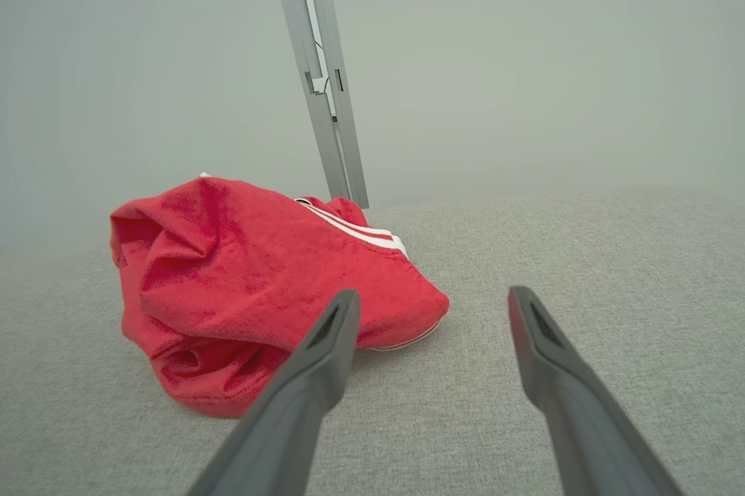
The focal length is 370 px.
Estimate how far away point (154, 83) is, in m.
0.642
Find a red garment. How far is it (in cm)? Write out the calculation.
Pixel: (237, 258)
Opposite edges: (125, 334), (372, 228)
Span in the image = √((372 - 125)² + (334 - 228)²) = 269 px
True span ≈ 15.3 cm
Depth = focal length · true span / span in the image = 370 · 15.3 / 269 = 21.0 cm
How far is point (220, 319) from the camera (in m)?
0.190
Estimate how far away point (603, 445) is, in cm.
6.4
